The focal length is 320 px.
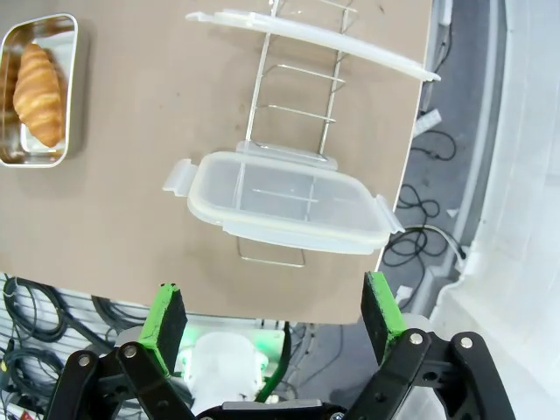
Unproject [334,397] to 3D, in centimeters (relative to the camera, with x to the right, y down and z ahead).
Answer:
(31.5, 112.3, 172.8)

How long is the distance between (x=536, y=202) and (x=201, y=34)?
4.621ft

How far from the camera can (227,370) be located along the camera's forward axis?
0.572 metres

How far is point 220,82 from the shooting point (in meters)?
0.354

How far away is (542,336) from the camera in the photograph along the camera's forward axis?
3.039 ft

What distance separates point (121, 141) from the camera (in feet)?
1.149

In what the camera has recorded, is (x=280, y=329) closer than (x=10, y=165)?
No

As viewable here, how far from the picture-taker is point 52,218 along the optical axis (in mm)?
356

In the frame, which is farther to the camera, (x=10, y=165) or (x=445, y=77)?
(x=445, y=77)

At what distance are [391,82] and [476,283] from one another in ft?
4.604

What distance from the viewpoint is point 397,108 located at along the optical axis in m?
0.397

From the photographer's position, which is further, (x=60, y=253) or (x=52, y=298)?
(x=52, y=298)

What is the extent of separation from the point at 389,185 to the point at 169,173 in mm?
291

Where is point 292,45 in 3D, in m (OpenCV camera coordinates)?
(0.011, -0.211, 0.356)

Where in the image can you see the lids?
[280, 206]

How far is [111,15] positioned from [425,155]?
4.739 ft

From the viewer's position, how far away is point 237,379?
1.856 ft

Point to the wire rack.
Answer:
[294,114]

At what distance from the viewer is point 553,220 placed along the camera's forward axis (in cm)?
96.8
